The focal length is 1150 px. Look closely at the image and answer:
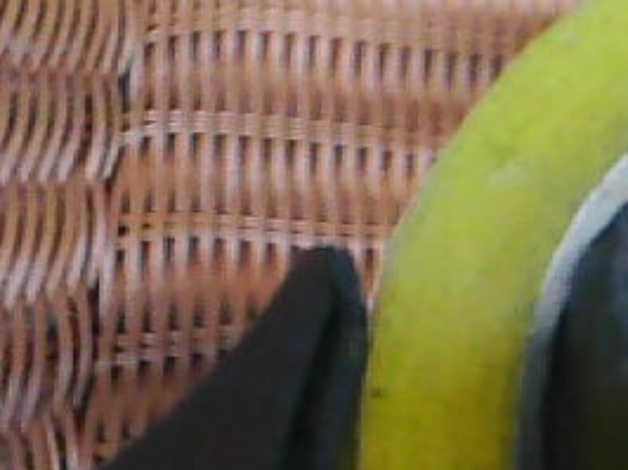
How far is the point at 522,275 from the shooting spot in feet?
0.355

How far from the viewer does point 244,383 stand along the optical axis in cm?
9.3

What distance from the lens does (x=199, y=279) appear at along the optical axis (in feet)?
0.841

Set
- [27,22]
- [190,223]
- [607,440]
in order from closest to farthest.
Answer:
[607,440] < [27,22] < [190,223]

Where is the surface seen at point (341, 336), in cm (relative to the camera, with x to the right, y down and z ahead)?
(0.3, 0.9, 10.6)

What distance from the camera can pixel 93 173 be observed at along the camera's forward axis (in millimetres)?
252

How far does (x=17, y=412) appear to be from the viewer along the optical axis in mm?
237

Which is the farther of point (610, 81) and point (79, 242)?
point (79, 242)

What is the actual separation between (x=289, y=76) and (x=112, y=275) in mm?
57

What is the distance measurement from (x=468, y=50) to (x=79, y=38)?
85mm

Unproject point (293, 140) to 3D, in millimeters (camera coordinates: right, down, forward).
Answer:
(-5, -21, 260)

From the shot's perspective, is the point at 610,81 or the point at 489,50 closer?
the point at 610,81

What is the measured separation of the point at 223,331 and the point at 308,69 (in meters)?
0.060

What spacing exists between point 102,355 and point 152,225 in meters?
0.028

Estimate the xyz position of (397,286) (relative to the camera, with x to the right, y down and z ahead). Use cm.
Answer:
(0.8, 0.5, 11.0)

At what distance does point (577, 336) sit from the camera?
4.12 inches

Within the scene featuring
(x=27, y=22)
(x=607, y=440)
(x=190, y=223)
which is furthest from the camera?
(x=190, y=223)

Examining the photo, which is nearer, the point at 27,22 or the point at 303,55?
the point at 27,22

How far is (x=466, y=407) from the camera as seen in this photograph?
0.358ft

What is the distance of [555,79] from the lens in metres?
0.109

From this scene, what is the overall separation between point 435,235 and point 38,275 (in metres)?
0.147

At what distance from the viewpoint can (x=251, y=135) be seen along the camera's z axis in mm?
260

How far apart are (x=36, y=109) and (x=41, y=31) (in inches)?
0.62
